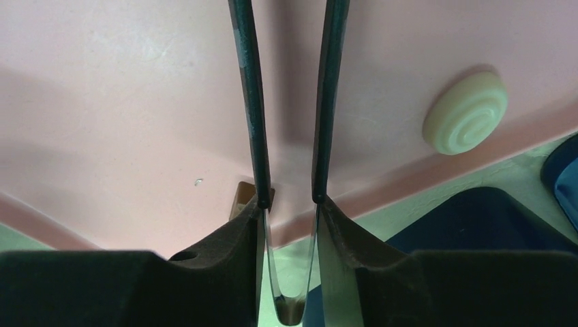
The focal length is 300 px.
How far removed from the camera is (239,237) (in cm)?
8.8

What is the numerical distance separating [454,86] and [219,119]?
0.340 feet

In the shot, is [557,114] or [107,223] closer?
[557,114]

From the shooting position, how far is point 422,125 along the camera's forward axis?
13.8 cm

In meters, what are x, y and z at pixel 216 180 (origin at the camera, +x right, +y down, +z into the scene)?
(-0.042, 0.006, 0.161)

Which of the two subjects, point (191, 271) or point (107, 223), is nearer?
point (191, 271)

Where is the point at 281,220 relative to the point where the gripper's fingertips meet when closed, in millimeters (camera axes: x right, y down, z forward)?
(-6, 17, 33)

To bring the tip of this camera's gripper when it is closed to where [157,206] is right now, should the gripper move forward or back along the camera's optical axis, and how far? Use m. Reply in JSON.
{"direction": "forward", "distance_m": 0.025}

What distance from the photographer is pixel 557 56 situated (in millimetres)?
116

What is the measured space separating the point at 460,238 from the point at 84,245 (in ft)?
0.764

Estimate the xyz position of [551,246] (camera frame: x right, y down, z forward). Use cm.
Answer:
(13.2, 4.0, 15.0)

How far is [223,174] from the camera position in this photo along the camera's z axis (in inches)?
6.24

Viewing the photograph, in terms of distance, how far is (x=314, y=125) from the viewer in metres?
0.138

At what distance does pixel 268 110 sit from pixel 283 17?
39 millimetres

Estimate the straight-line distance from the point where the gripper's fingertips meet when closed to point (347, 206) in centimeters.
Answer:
3.7

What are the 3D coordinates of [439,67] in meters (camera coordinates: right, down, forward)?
(0.059, -0.041, 0.120)

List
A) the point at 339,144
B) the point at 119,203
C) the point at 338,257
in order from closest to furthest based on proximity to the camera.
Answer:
the point at 338,257 < the point at 339,144 < the point at 119,203

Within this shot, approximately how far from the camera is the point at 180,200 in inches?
6.77

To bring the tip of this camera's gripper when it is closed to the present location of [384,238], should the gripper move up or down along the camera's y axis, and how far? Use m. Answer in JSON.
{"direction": "down", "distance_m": 0.032}

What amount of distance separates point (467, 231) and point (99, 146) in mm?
195

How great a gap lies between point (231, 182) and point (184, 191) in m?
0.029

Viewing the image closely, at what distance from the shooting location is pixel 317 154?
12.7 cm

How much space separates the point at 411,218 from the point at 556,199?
75 millimetres

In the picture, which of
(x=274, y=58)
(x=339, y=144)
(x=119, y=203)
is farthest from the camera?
(x=119, y=203)

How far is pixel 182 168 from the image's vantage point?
15.6 centimetres

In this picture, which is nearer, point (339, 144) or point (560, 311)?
point (560, 311)

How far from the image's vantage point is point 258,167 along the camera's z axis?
12.4cm
